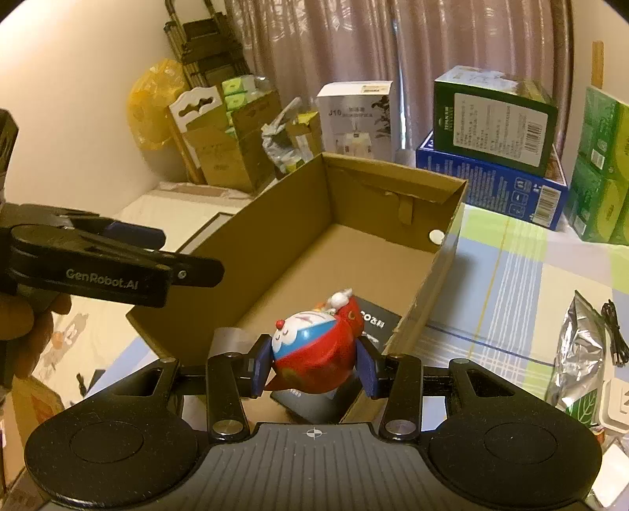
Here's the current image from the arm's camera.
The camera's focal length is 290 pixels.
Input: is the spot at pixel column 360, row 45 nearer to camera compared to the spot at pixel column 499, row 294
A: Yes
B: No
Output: B: No
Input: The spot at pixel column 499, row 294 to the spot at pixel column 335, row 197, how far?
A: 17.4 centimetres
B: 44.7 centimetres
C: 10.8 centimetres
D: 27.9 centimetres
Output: D: 27.9 centimetres
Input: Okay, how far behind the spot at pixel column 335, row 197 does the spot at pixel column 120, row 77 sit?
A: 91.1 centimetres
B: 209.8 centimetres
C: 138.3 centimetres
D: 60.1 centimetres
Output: D: 60.1 centimetres
